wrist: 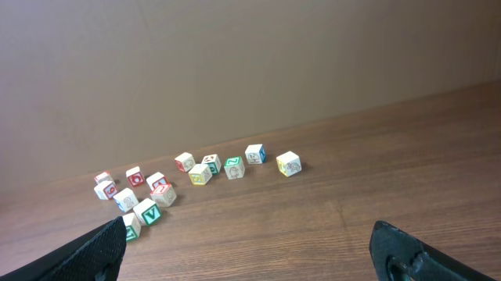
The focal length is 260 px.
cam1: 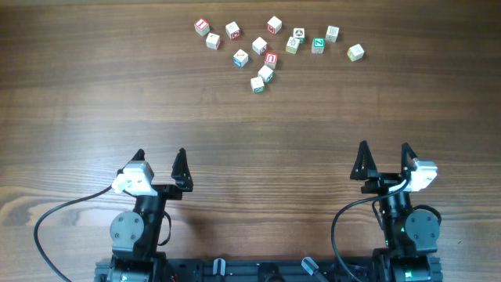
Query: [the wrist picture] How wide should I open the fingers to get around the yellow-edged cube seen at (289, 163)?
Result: 4 cm
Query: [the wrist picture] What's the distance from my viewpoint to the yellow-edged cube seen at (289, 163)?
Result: 44 cm
